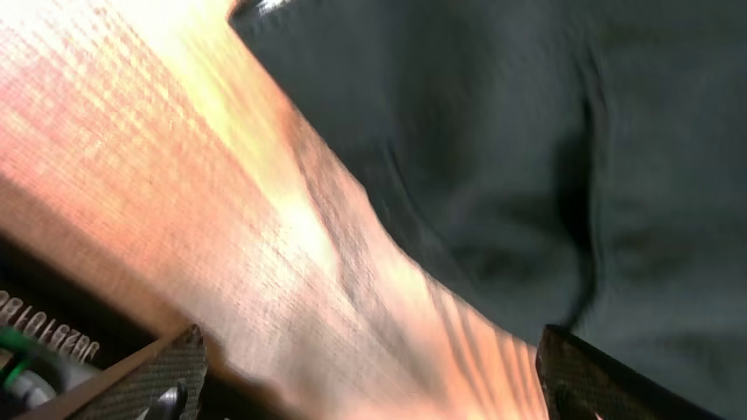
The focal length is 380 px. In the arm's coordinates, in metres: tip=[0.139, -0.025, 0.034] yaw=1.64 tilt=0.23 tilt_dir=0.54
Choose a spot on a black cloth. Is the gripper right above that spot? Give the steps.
Black cloth: pixel (530, 121)
Where the gripper would land: (358, 222)
Offset right in the image: about 0.053 m
Offset up in the image: about 0.036 m
Image right, in the arm's axes = (cos(yaw), sin(yaw)) = (cos(1.64), sin(1.64)) = (-0.069, 0.998)
Image up, in the arm's axes = (-sin(yaw), cos(yaw)) = (-0.998, -0.069)
Move = offset right * image right + offset up * image up = 0.053 * (-0.069, 0.998) + 0.036 * (-0.998, -0.069) = (-0.040, 0.050) m
New position = tip + move = (0.139, -0.025) + (-0.040, 0.050) = (0.099, 0.025) m
Distance to move = sqrt((-0.040)^2 + 0.050^2) = 0.064 m
Lined up (within 0.02 m)? 0.064 >= 0.02, so no
